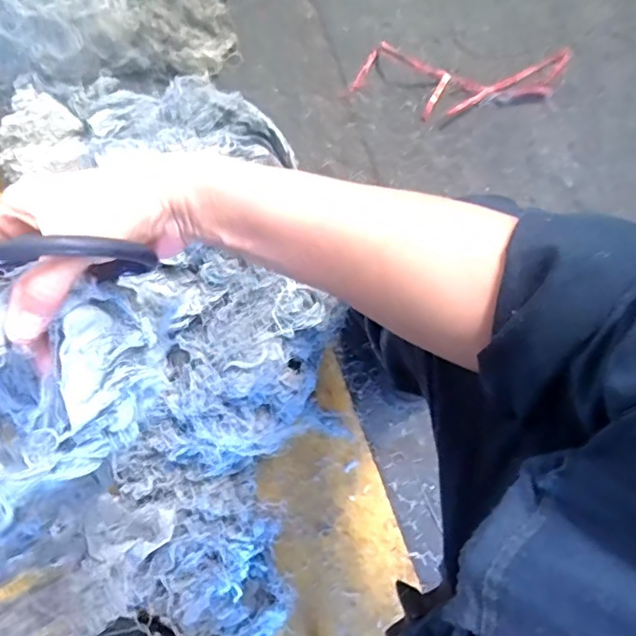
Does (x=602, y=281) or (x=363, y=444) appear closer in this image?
(x=602, y=281)

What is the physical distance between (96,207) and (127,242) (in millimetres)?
29

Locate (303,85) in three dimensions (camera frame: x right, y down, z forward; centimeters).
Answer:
(-2.3, -38.0, 92.0)

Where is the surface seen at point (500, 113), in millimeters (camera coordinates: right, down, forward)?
(294, -330, 909)

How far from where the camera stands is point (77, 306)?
0.976 feet

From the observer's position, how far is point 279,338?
732 millimetres

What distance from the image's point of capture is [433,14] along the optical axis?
0.945m

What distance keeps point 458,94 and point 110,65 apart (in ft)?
1.829

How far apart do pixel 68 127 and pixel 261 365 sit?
50.9cm

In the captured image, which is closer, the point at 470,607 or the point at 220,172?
the point at 470,607

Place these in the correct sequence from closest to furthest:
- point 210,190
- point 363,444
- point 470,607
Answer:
point 470,607, point 210,190, point 363,444

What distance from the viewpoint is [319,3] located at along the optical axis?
960mm

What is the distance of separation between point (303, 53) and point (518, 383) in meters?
0.819

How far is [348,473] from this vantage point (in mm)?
803

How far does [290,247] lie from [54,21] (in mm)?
754

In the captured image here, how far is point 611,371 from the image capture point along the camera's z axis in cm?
23.0

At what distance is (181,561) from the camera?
71.7 centimetres

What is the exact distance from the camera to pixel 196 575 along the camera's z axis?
72.0cm

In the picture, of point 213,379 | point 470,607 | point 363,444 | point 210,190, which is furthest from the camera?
point 363,444

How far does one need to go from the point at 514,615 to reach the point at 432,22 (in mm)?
943

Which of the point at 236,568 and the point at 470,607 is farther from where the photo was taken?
the point at 236,568

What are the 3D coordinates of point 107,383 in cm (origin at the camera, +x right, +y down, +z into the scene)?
(-11.9, 3.7, 32.0)

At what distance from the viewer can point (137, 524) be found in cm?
68.9
